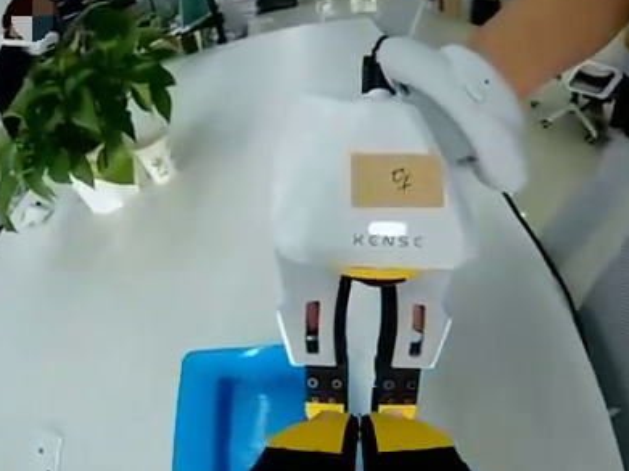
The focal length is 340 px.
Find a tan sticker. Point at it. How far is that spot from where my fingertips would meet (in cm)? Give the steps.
Where the fingertips would meet: at (365, 419), depth ~ 11.6 cm
Tan sticker: at (385, 179), depth ~ 8.7 cm
Ahead = object depth - fingertip depth = 8.7 - 11.6 = -2.9 cm
Right of the fingertips ~ 0.4 cm
Down from the fingertips ~ -8.0 cm
Straight-line distance = sqrt(ahead**2 + right**2 + down**2) = sqrt((-2.9)**2 + 0.4**2 + (-8.0)**2) = 8.5 cm
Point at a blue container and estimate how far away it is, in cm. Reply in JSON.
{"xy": [242, 394], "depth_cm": 27.5}
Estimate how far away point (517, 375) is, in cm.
26.3
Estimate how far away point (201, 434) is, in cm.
23.3
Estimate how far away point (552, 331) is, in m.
0.283
